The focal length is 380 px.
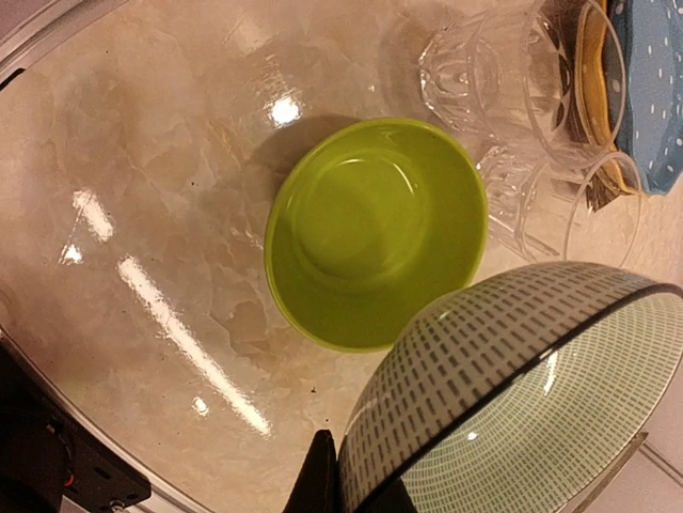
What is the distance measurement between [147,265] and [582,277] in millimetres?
190

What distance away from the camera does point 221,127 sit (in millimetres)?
171

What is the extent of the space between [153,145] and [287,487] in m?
0.284

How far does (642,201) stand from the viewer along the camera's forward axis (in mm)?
335

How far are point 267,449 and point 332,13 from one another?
0.290 meters

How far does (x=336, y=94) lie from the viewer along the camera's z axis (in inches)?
7.30

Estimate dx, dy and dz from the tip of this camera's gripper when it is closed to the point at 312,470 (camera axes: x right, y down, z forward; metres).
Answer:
(-0.008, -0.005, -0.021)

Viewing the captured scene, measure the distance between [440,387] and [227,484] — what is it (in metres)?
0.276

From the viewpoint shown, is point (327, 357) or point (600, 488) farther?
point (600, 488)

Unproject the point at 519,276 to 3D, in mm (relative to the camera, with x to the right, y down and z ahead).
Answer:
(40, 4, 79)

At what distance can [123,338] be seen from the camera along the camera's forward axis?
0.619ft

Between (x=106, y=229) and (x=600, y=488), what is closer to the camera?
(x=106, y=229)

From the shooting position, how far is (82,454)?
0.632ft

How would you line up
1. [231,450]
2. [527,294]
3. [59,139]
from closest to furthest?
[527,294]
[59,139]
[231,450]

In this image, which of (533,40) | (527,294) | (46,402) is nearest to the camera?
(527,294)

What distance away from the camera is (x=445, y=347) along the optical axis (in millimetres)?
71

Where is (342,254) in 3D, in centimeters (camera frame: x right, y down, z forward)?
(0.0, -0.1, 20.9)

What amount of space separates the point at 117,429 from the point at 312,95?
24.3 centimetres

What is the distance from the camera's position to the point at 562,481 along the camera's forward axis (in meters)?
0.105

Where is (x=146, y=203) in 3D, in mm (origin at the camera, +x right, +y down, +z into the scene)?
(-98, -27, 170)

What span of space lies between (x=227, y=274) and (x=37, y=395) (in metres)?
0.154

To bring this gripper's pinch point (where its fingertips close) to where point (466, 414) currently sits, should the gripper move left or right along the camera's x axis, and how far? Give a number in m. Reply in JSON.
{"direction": "right", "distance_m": 0.019}

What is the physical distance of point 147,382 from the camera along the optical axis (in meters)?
0.203

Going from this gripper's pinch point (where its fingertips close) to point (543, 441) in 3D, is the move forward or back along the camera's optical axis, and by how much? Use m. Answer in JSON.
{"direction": "forward", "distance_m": 0.020}

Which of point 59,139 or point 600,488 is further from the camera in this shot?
point 600,488

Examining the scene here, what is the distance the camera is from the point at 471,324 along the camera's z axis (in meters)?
0.071

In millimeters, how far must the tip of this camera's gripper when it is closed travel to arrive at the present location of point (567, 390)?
83
